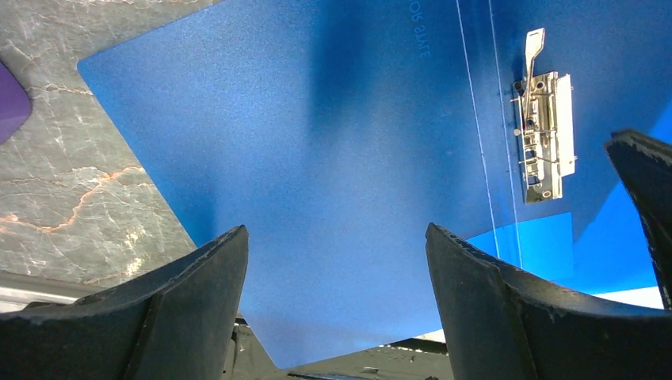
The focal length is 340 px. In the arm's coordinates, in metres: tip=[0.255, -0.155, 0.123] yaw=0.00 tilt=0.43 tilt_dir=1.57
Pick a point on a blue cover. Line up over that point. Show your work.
Blue cover: pixel (311, 120)
Spot straight below the gripper: (337, 148)
Gap right in the picture ≈ -0.018 m
Gap up in the picture ≈ 0.021 m
Picture right, in the arm's axes = (cos(yaw), sin(yaw)) = (cos(0.00), sin(0.00)) = (1.000, 0.000)
Picture up, in the arm's axes = (-sin(yaw), cos(yaw)) = (0.000, 1.000)
Move = gap right × picture right + gap up × picture up = -0.018 × (1.000, 0.000) + 0.021 × (0.000, 1.000) = (-0.018, 0.021) m
New position = tip + move = (0.255, -0.155) + (-0.018, 0.021) = (0.237, -0.134) m
Distance to move = √((-0.018)² + 0.021²) = 0.028 m
Lined up already (within 0.02 m)? 0.028 ≥ 0.02, so no
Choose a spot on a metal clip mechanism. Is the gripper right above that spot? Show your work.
Metal clip mechanism: pixel (544, 131)
Spot straight below the gripper: (337, 148)
Gap right in the picture ≈ 0.146 m
Gap up in the picture ≈ 0.016 m
Picture right, in the arm's axes = (cos(yaw), sin(yaw)) = (cos(0.00), sin(0.00)) = (1.000, 0.000)
Picture up, in the arm's axes = (-sin(yaw), cos(yaw)) = (0.000, 1.000)
Move = gap right × picture right + gap up × picture up = 0.146 × (1.000, 0.000) + 0.016 × (0.000, 1.000) = (0.146, 0.016) m
New position = tip + move = (0.255, -0.155) + (0.146, 0.016) = (0.401, -0.139) m
Distance to move = √(0.146² + 0.016²) = 0.147 m
Lined up (within 0.02 m)? 0.147 ≥ 0.02, so no
